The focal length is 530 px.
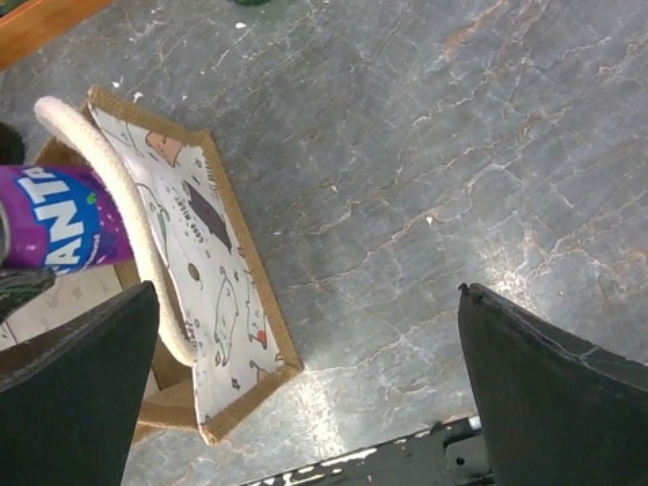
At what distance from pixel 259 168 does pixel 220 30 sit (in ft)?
0.408

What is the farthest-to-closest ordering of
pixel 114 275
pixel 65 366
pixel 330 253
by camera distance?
pixel 114 275 > pixel 330 253 > pixel 65 366

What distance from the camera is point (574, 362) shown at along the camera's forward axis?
0.091 meters

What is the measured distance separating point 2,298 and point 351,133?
0.274 meters

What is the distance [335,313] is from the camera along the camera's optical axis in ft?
1.403

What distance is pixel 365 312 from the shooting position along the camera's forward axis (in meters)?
0.422

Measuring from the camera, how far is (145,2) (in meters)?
0.463

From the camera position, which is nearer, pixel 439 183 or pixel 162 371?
pixel 439 183

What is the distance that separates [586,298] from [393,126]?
19.2cm

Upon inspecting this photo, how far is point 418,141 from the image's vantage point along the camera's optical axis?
1.353 ft

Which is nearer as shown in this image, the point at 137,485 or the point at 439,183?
the point at 439,183

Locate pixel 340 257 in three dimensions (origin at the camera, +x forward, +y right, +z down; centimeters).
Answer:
(42.7, 1.3, 1.2)

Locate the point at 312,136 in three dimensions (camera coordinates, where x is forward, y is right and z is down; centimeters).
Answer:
(43.1, -1.0, -8.7)

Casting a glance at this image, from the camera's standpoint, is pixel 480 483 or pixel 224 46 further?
pixel 224 46

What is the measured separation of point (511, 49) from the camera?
0.397m

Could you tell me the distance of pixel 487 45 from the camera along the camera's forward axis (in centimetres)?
40.1

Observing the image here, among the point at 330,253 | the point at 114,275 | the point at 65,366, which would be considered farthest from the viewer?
the point at 114,275

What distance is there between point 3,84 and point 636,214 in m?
0.559

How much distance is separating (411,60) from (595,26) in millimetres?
133

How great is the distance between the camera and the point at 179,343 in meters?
0.264

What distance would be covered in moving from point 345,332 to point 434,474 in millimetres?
129

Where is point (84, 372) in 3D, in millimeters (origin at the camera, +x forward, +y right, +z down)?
(100, -46, 25)

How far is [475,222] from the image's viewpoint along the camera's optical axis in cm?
40.4
